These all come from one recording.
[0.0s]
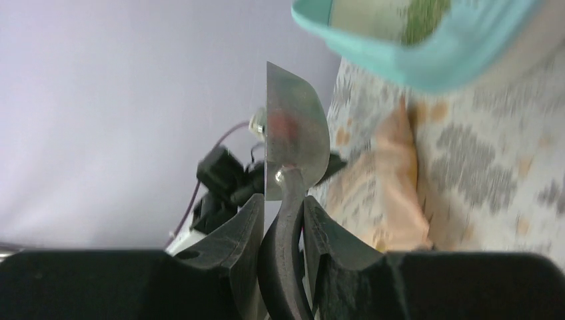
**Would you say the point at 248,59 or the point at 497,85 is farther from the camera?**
the point at 248,59

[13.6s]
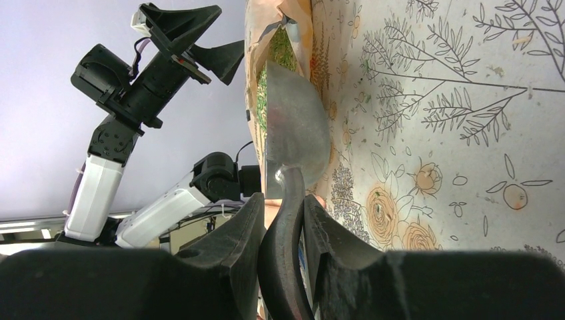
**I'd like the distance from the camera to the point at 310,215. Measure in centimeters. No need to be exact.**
11 centimetres

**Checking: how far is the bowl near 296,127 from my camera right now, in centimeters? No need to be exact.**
17 centimetres

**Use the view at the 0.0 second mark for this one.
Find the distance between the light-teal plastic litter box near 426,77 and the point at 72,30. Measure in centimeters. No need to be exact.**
77 centimetres

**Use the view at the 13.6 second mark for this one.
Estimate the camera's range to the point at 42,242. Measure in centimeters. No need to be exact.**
77 centimetres

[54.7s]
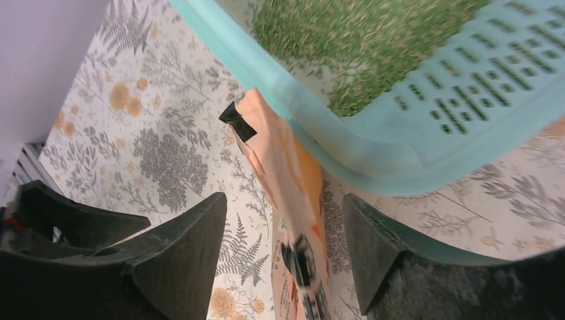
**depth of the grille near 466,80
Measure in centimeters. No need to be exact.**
19 centimetres

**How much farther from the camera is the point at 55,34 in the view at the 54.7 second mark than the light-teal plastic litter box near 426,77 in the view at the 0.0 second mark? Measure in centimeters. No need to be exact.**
21 centimetres

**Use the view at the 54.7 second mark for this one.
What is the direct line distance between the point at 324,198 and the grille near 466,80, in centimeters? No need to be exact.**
19 centimetres

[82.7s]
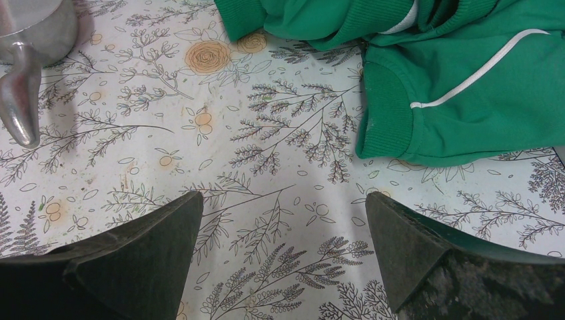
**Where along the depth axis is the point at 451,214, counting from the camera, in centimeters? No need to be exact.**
19 centimetres

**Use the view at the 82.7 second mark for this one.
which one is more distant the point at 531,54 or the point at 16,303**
the point at 531,54

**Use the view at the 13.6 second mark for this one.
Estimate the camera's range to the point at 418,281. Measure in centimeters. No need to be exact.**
3 centimetres

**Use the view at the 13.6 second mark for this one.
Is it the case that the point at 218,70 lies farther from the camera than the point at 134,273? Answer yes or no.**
yes

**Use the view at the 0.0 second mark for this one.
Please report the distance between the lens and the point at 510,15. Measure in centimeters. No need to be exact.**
21 centimetres

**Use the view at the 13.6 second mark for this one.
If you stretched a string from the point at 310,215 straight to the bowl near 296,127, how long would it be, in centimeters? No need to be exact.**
7 centimetres

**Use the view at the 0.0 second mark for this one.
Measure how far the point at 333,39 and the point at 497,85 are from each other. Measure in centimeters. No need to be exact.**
21 centimetres

